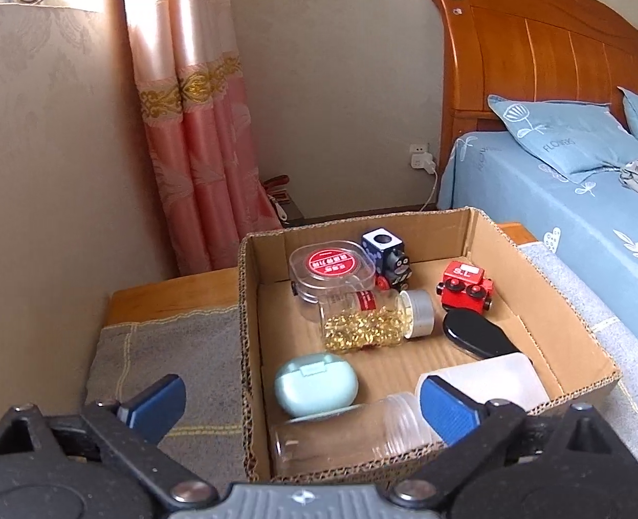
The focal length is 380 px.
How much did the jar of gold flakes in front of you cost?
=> I can't tell the price of the jar from what I see.
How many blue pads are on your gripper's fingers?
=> There are two blue pads.
What is the depth value of the red-lidded container near (331, 267)? Roughly is fine. Tell me briefly.
=> 13 inches from the camera.
camera to pixel (29, 122) distance pls
Roughly is fine. Answer in a sentence.
=> It's about 10 inches away.
Find the distance between the spot near (487, 386) and the dark toy train near (387, 252). Roughly is fine. Answer in a sentence.
=> That's roughly 6 inches.
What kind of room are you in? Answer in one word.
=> Bedroom
Estimate the distance from the camera to the dark toy train near (387, 252). Roughly is fine. Answer in a sentence.
=> The depth is 14 inches.
